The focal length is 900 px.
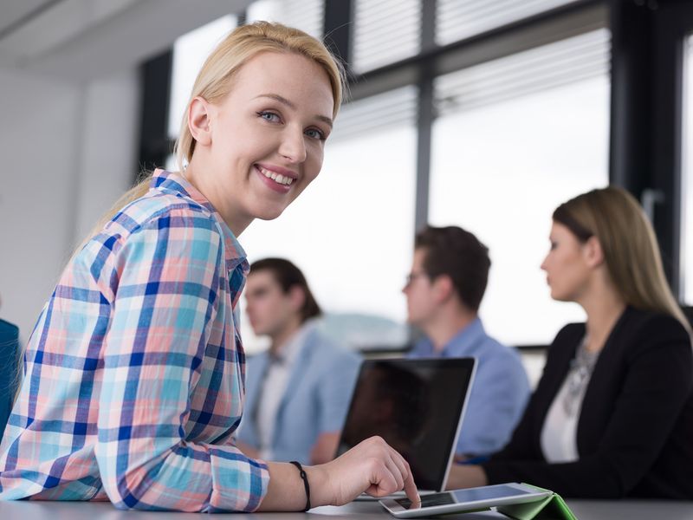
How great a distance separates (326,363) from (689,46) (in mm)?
2068

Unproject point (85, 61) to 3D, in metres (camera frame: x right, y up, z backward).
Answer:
(-1.76, 1.34, -6.05)

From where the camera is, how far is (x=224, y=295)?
3.80 feet

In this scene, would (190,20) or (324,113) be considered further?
(190,20)

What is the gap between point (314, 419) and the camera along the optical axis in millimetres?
3561

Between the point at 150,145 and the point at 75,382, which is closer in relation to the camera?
the point at 75,382

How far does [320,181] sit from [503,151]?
56.5 inches

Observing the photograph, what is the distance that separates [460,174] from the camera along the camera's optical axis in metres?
4.74

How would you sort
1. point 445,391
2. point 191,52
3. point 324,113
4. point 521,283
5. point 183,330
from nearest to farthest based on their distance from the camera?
point 183,330, point 324,113, point 445,391, point 521,283, point 191,52

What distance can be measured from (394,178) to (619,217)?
2771 millimetres

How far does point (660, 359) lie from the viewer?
6.81 feet

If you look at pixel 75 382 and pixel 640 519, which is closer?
pixel 75 382

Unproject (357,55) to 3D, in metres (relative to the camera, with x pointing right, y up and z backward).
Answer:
(0.06, 1.21, -5.32)

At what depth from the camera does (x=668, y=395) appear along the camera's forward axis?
80.1 inches

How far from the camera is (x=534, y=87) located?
4.38 meters

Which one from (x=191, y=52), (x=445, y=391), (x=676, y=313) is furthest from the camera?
(x=191, y=52)

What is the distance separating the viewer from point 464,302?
3.18 m

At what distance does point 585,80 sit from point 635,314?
219 cm

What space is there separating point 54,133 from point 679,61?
4474 mm

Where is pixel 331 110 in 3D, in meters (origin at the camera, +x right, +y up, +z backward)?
(-0.02, 0.23, -1.36)

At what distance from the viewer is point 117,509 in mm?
1109

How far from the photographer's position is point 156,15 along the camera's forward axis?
5.00 m
